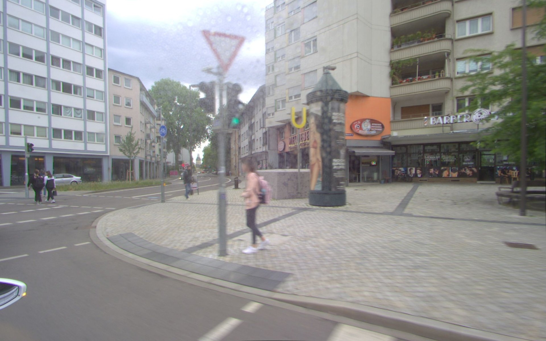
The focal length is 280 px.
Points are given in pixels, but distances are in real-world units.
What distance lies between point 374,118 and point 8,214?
73.6 ft

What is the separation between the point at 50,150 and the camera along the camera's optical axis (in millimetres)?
33327

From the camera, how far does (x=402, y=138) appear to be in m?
21.1

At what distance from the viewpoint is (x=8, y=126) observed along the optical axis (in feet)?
98.8

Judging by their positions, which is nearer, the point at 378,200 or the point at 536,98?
the point at 536,98

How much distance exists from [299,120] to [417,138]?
1317 cm

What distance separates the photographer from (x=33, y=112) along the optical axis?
32019 mm

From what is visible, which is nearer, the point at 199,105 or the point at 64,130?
the point at 199,105

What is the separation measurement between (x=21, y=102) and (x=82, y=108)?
21.6ft

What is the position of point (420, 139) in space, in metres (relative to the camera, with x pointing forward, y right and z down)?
(21.36, 11.22, -2.69)

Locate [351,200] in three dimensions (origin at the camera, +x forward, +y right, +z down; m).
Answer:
(12.61, 3.52, 1.09)

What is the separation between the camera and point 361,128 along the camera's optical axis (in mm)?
21943

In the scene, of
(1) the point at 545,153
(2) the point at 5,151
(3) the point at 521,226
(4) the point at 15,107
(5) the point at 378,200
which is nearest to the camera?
(3) the point at 521,226

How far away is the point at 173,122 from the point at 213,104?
8090 centimetres

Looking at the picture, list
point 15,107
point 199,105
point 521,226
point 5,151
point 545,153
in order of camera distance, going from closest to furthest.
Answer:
point 199,105, point 521,226, point 545,153, point 5,151, point 15,107

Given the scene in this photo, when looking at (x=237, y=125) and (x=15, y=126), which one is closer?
(x=237, y=125)

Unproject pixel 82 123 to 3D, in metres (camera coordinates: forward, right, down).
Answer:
(36.48, -24.90, -6.57)

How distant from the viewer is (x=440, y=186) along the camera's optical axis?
18848mm

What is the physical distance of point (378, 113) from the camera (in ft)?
73.9

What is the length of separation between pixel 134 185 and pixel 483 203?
26125 mm

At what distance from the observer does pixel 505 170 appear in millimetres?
19198

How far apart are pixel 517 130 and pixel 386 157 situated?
13.3 metres

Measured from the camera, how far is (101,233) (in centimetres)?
741
